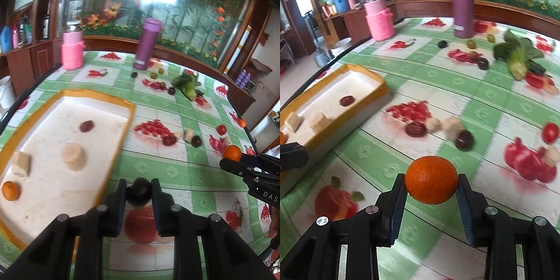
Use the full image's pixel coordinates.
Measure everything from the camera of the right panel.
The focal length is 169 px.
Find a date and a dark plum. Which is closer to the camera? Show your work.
Date: pixel (416, 129), depth ~ 23.5 cm
Dark plum: pixel (464, 140), depth ~ 21.1 cm
Compare the depths: 21.1 < 23.5
Closer to the camera: dark plum
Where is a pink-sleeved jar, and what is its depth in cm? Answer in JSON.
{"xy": [379, 18], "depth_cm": 40.6}
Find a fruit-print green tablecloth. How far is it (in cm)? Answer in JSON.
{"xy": [486, 94], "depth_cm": 28.0}
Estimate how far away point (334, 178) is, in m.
0.21
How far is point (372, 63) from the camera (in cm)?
38.8
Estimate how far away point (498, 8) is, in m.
0.81
